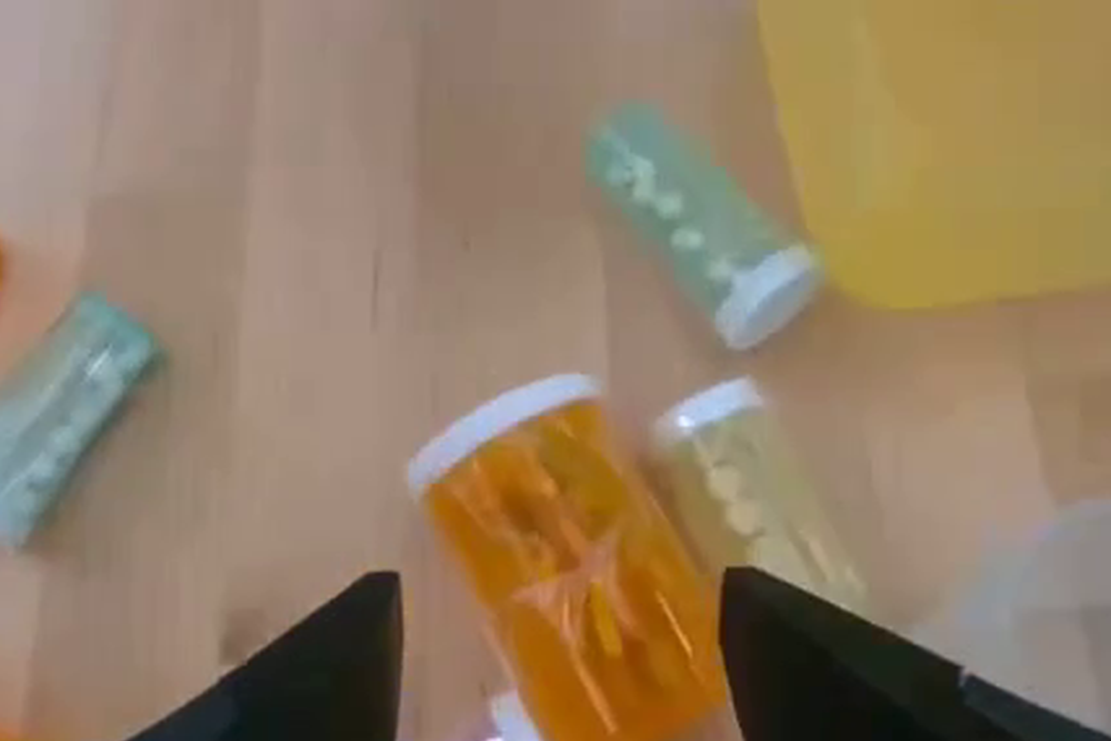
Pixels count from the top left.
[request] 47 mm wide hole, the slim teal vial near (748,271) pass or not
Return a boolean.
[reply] true
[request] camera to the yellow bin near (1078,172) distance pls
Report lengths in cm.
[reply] 17.6 cm
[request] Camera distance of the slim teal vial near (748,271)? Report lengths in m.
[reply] 0.190 m
